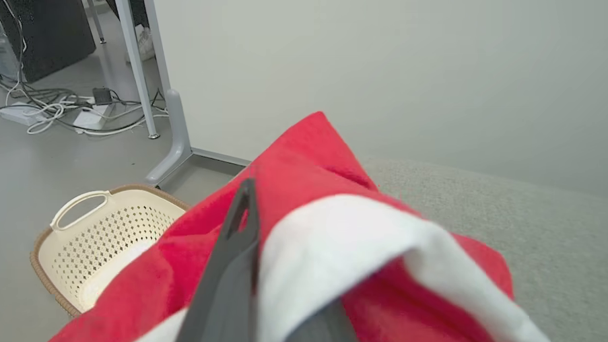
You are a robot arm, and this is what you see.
[request] Which is at a greater distance from the camera, the surface at (568, 332) or the surface at (512, 223)?
[reply] The surface at (512, 223).
[request] What's the camera depth reading for the surface at (70, 27)? In centimeters, please.
[reply] 148.4 cm.
[request] distance from the surface at (332, 89) to the surface at (70, 27)? In centimeters, please.
[reply] 155.2 cm.
[request] Along the viewing direction, how far away is the surface at (23, 200)? In centimeters, please.
[reply] 91.9 cm.
[request] How far back from the lens is the surface at (332, 89)? In centimeters, please.
[reply] 67.1 cm.
[request] Quick one: how much further out is the surface at (55, 93) than the surface at (585, 139)? In centimeters, please.
[reply] 82.0 cm.
